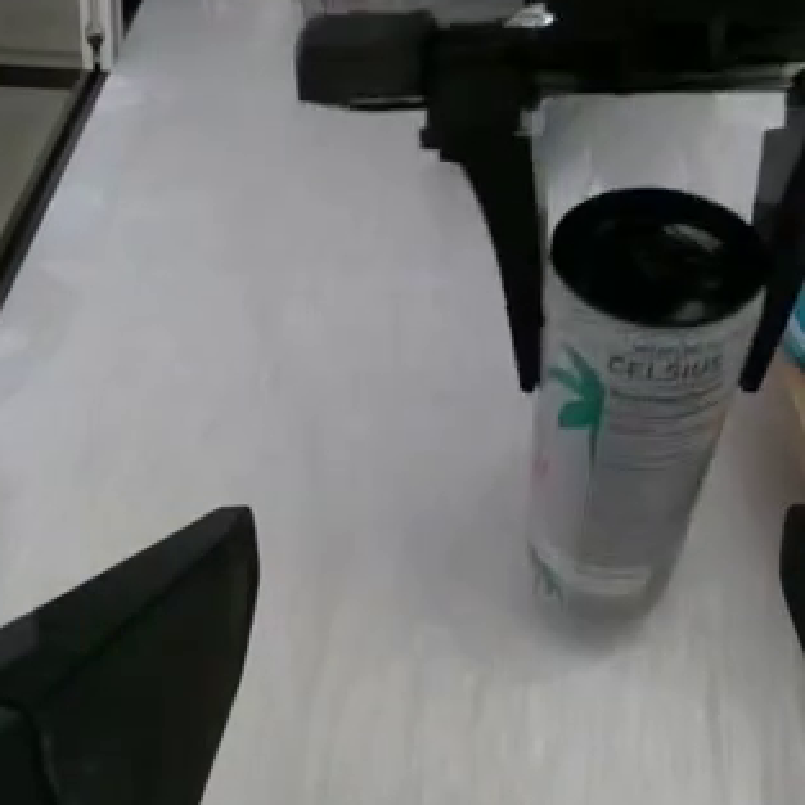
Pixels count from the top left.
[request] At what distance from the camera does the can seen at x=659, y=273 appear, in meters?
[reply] Roughly 0.212 m from the viewpoint.
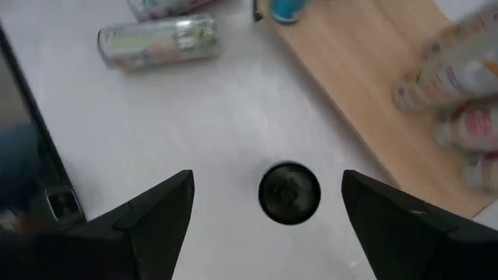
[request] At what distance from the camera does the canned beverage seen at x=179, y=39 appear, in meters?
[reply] Roughly 0.340 m from the viewpoint.
